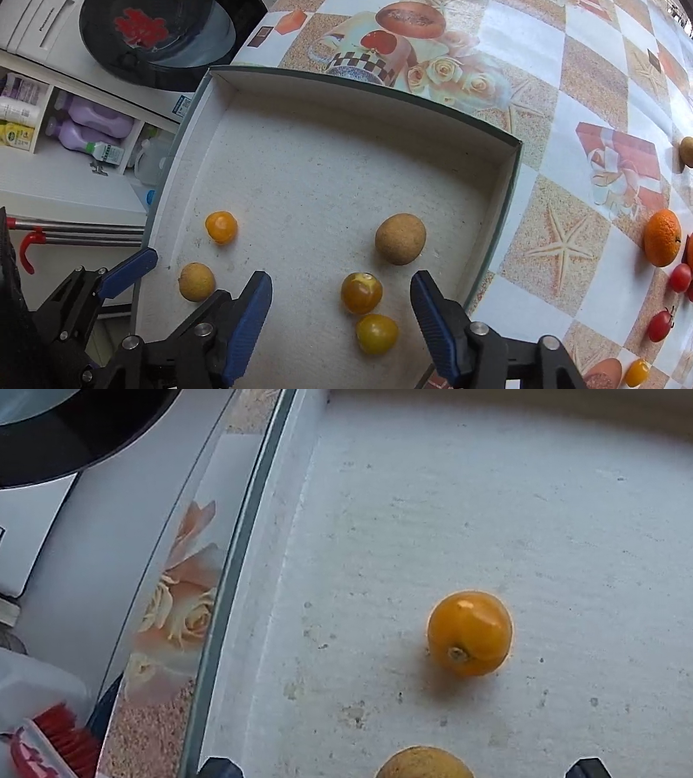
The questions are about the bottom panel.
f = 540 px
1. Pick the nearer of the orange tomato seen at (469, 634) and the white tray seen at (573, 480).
orange tomato
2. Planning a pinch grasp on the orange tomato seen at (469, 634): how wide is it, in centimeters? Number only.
2.1
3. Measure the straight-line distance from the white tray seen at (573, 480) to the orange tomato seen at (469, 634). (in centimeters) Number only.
6.7
